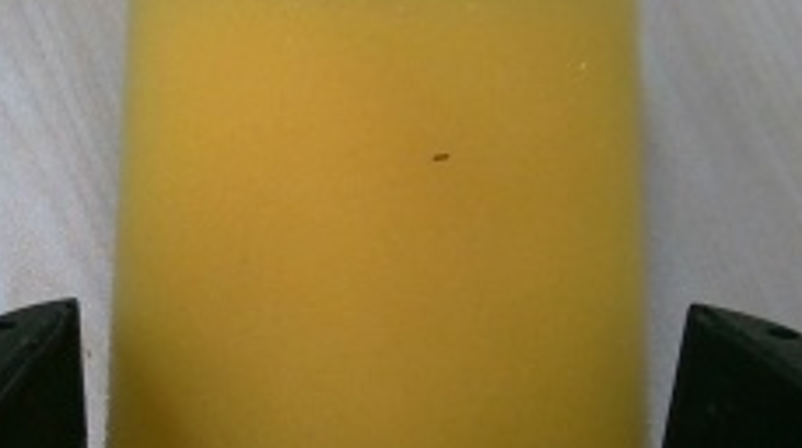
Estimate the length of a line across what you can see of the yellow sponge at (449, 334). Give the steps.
Physical span: about 6.6 cm
Edge pixels: (117, 334), (639, 334)
Span in the image = 639 - 117 = 522 px
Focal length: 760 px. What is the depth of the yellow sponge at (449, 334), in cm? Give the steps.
Distance = focal length * physical span / span in the image = 760 * 6.6 / 522 = 9.6 cm
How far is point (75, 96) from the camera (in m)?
0.135
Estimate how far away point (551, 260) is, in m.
0.096
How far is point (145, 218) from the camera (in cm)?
9.8
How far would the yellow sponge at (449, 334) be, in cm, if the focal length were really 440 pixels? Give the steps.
Distance = focal length * physical span / span in the image = 440 * 6.6 / 522 = 5.6 cm
